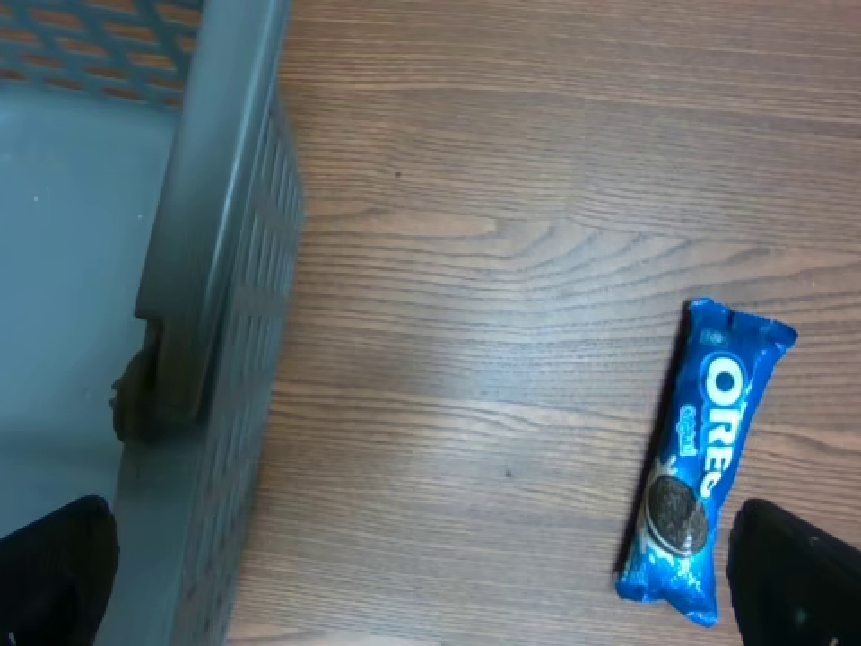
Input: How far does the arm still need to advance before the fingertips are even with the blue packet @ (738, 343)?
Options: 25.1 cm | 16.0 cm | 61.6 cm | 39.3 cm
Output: 25.1 cm
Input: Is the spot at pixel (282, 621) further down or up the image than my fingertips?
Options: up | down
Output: down
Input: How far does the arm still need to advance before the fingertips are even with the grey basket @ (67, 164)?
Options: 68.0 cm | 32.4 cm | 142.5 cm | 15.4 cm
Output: 32.4 cm
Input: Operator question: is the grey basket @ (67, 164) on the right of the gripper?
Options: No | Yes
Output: No
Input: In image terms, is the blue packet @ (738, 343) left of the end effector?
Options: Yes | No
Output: No
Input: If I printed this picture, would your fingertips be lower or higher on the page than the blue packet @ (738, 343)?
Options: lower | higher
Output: lower
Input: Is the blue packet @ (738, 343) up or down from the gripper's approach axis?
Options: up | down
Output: down
